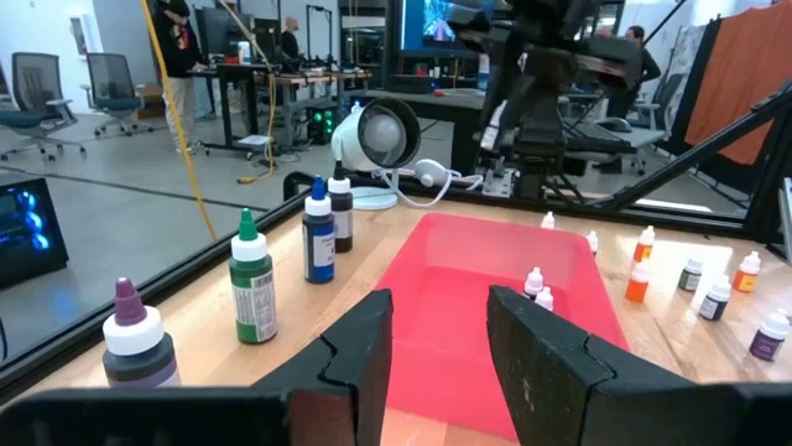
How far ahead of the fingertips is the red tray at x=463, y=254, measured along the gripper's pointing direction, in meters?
0.335 m.

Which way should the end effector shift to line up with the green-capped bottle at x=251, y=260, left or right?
Left.

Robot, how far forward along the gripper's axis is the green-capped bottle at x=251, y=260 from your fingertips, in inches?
7.6 in.

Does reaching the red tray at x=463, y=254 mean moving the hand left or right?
Right.

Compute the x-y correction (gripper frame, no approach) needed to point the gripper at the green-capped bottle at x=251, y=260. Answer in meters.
Left: 0.129 m and down: 0.078 m.

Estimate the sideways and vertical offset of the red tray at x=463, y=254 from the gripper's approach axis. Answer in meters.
Right: 0.063 m and down: 0.134 m.

